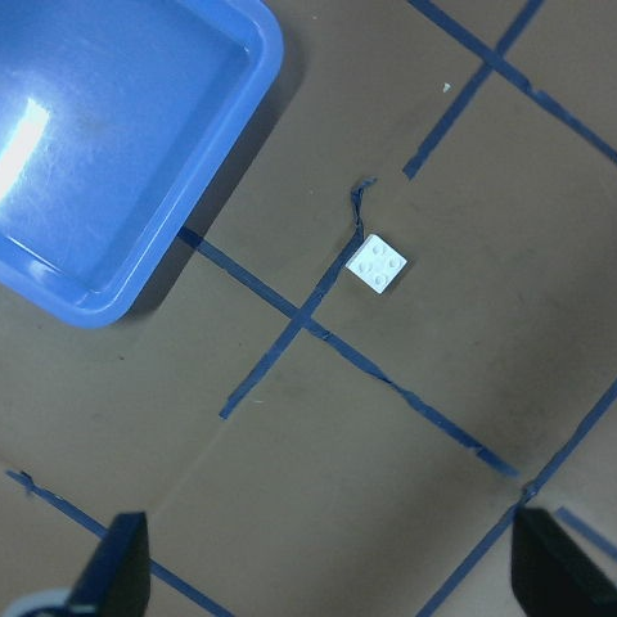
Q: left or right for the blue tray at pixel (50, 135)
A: left
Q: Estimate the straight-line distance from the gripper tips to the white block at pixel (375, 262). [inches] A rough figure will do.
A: 12 in
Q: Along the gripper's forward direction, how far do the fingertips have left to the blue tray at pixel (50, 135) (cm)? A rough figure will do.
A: 30 cm
